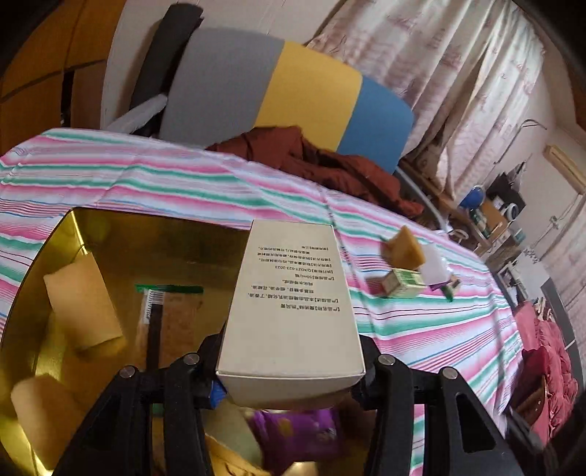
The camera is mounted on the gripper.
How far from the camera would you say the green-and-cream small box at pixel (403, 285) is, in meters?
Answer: Roughly 0.265 meters from the viewpoint.
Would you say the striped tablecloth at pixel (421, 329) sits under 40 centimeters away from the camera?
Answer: Yes
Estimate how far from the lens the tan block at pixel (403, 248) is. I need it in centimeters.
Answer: Roughly 32.9 centimeters.
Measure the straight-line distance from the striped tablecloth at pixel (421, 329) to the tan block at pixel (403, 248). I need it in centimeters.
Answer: I'd say 13.2 centimeters.
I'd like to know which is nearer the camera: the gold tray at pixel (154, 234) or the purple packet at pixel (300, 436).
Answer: I'd say the purple packet.
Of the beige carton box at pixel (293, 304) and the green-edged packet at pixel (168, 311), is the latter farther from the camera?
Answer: Yes
